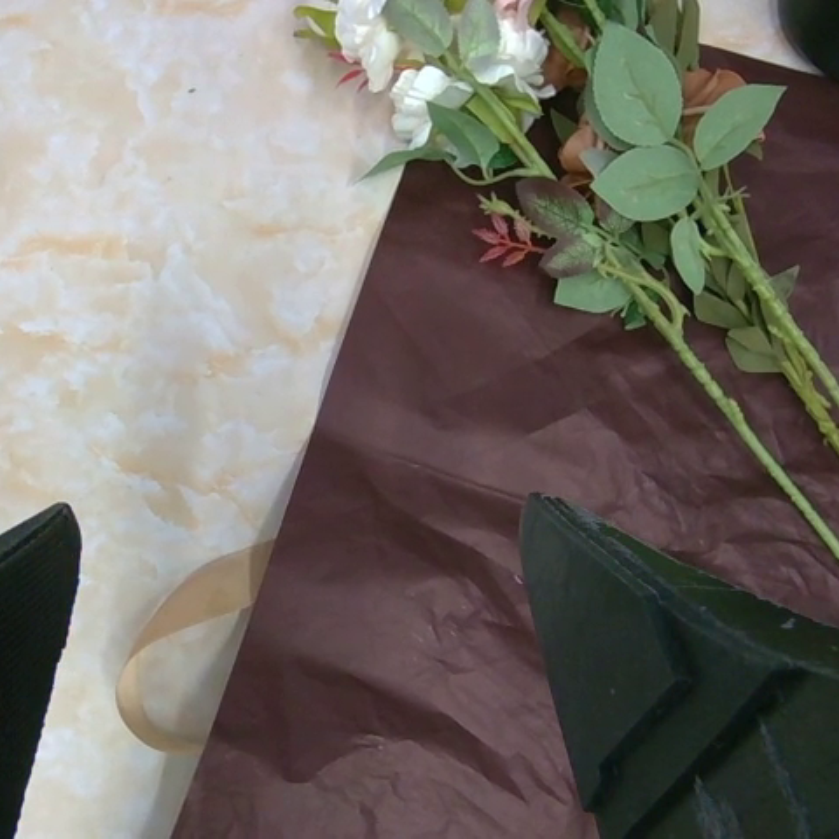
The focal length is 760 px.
Of right or left, which half of the picture contains the long green flower stem at pixel (644, 287)?
right
To push the long green flower stem at pixel (644, 287) off the nearer of the photo's left and right edges, which side of it do I poke, left or right?
left
